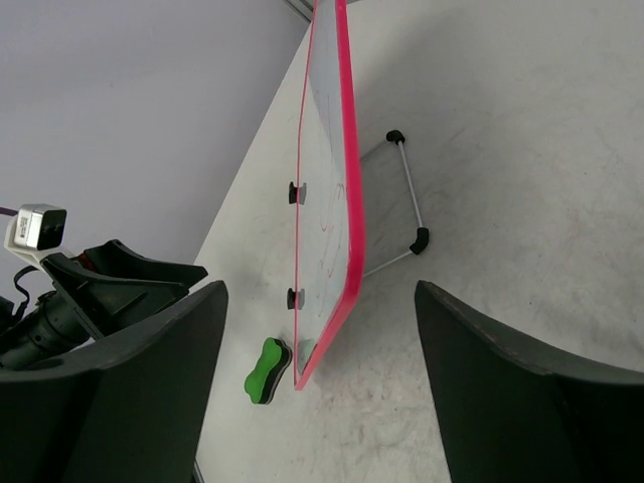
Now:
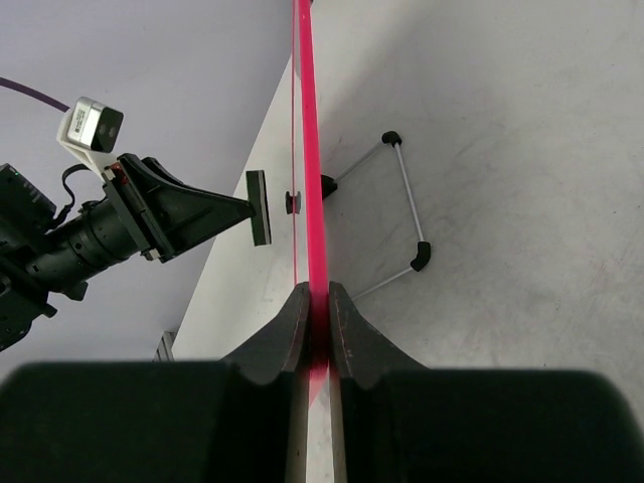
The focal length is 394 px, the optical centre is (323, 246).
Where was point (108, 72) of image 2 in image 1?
[117, 69]
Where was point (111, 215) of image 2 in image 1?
moved
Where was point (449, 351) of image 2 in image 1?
hidden
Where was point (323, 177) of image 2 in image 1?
hidden
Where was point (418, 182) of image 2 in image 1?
[413, 165]
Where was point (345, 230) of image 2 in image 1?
hidden
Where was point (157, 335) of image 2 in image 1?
hidden
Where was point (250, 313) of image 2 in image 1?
[244, 299]
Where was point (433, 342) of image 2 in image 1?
hidden
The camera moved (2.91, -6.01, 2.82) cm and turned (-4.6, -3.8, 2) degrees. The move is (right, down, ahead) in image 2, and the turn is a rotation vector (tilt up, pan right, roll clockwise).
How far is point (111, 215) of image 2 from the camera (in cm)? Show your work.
Match in image 1: it moved, so can't triangulate
Estimated depth: about 34.4 cm
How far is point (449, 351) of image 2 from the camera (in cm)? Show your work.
Match in image 1: hidden, so can't triangulate
Estimated depth: about 29.3 cm
